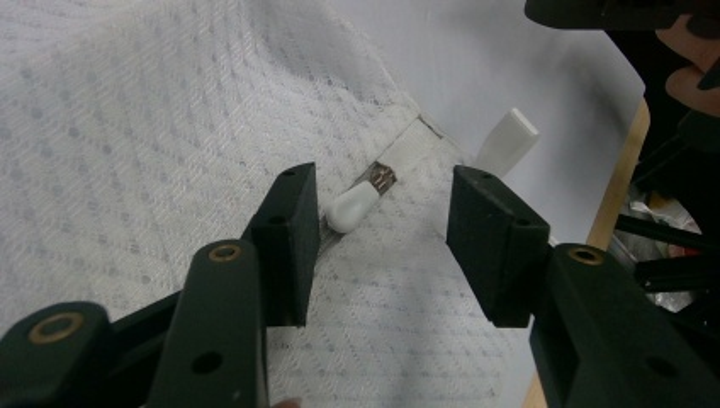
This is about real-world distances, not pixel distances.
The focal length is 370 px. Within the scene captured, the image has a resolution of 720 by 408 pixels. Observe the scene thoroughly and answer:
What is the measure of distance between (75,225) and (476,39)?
17.3cm

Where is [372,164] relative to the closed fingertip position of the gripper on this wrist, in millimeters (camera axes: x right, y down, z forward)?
(-6, -15, 12)

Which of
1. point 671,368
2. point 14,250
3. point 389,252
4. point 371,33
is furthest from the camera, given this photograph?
point 371,33

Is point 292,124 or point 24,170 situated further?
point 292,124

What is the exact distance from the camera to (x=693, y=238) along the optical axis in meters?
1.11

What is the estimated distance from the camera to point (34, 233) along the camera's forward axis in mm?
79

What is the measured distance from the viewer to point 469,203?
0.09m

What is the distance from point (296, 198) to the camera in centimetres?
7.8

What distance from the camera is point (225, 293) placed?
0.193ft

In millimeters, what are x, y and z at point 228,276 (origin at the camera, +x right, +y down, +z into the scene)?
(-22, 12, 63)

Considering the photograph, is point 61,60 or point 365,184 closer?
point 61,60

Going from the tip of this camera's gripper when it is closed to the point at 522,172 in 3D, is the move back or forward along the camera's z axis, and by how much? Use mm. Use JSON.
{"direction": "forward", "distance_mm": 52}

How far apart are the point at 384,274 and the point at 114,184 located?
3.02 inches

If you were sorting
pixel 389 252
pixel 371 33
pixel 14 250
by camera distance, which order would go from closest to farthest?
pixel 14 250 → pixel 389 252 → pixel 371 33

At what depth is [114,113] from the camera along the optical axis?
0.09 meters

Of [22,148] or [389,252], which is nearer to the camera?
[22,148]

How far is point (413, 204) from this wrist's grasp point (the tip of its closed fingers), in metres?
0.01

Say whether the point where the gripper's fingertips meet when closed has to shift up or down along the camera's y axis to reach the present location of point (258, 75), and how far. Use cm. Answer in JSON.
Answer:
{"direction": "up", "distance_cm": 4.3}

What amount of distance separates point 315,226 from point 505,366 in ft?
0.28

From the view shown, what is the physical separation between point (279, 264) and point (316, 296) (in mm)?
36

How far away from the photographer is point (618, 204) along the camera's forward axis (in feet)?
0.69

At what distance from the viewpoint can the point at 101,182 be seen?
0.285 feet

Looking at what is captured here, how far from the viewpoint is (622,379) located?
4.7cm

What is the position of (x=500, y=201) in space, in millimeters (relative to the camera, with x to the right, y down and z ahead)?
(31, -1, 81)

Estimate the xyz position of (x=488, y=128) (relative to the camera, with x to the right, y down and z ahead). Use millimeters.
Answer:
(56, -33, 160)

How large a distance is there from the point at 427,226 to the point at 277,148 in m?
0.05

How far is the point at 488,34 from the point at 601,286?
6.09 inches
